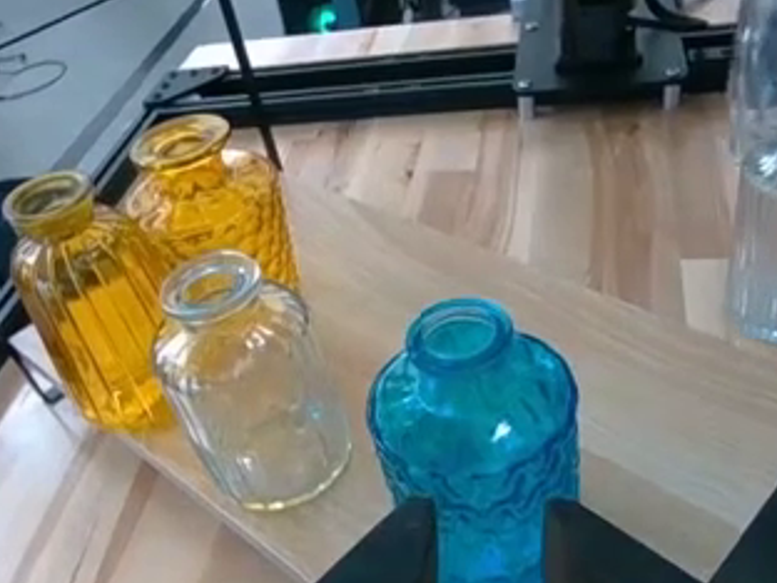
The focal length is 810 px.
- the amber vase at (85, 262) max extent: 116mm
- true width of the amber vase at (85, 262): 59mm
